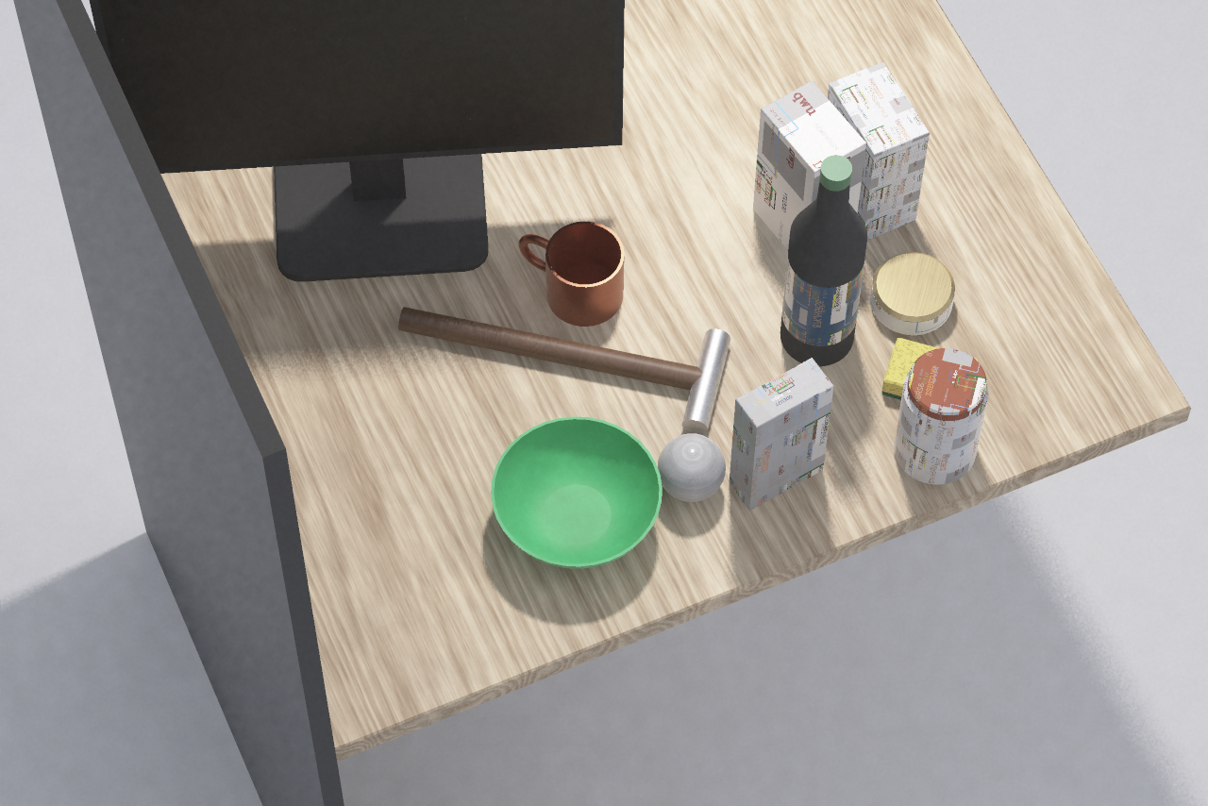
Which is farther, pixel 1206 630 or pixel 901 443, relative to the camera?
pixel 1206 630

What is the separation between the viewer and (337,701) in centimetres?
310.1

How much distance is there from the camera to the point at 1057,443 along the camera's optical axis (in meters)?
3.249

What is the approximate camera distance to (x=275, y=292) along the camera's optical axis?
333.6 centimetres

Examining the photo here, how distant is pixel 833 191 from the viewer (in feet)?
10.045

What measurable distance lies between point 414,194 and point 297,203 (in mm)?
123

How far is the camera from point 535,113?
3254mm

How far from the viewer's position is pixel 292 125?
3.240 metres

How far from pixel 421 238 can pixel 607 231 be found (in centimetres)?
20.6

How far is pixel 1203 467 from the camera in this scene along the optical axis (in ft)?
13.682

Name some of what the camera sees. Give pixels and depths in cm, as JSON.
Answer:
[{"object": "ball", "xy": [692, 467], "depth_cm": 316.0}, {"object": "box", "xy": [780, 433], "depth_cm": 310.5}]

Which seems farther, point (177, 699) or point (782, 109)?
point (177, 699)

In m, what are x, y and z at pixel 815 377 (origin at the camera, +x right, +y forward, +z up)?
(0.203, 3.093, 0.025)

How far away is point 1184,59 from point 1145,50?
0.056 m

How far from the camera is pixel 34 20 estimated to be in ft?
9.950

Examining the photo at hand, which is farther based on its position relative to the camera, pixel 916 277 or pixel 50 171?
pixel 50 171

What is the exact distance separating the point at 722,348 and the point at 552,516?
252 mm

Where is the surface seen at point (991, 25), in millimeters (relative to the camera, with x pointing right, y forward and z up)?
(544, 4530, 531)
